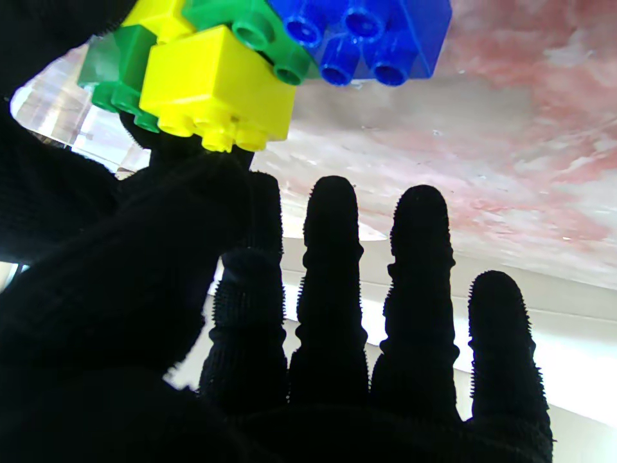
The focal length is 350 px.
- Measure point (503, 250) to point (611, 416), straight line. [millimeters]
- 179 mm.
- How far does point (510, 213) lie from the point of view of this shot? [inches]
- 9 in.
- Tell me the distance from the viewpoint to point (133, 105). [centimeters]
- 12 cm.
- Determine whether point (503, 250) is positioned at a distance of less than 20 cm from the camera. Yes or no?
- No.
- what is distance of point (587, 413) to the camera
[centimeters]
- 32 cm.
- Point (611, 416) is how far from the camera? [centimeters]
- 31 cm.
